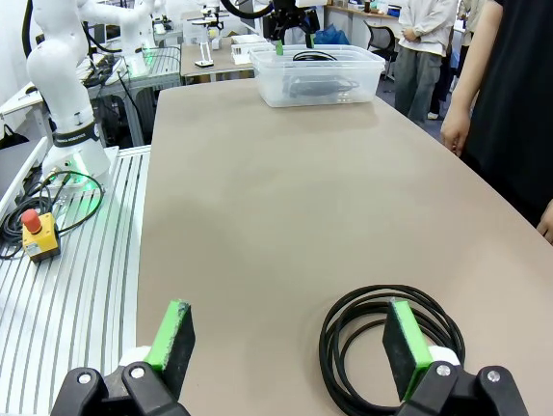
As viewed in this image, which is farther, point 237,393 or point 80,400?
point 237,393

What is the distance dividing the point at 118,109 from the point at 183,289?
2.430 meters

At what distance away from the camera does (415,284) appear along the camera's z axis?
0.388 m

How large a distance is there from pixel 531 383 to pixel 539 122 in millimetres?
542

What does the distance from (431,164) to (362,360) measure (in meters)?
0.436

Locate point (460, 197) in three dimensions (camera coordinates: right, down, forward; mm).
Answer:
(308, -20, 533)

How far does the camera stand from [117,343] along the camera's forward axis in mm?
480

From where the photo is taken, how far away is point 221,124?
767mm

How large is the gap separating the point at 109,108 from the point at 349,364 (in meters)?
2.529

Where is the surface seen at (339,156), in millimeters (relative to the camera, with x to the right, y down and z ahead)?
(116, -95, 635)

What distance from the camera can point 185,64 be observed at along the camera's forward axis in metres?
1.917

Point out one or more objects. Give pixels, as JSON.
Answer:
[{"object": "loose cable coil", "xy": [333, 349]}]

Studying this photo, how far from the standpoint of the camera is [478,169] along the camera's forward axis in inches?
29.51

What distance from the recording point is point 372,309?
353 mm

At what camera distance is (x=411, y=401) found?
74mm

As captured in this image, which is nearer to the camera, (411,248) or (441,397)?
(441,397)

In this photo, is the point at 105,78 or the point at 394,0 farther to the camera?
the point at 394,0

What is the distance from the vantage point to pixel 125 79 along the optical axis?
1682 mm
